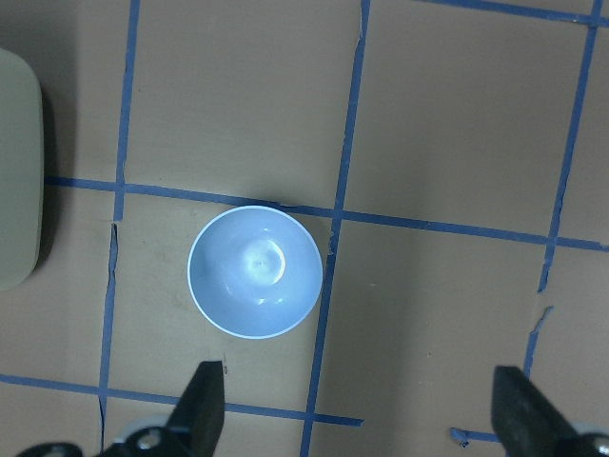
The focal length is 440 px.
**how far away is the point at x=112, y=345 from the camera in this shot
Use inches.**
About 20.1 inches

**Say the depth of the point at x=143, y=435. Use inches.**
About 4.0 inches

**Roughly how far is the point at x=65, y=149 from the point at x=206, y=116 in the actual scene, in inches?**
About 6.3 inches

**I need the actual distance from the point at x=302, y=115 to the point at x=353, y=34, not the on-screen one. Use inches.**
About 3.9 inches

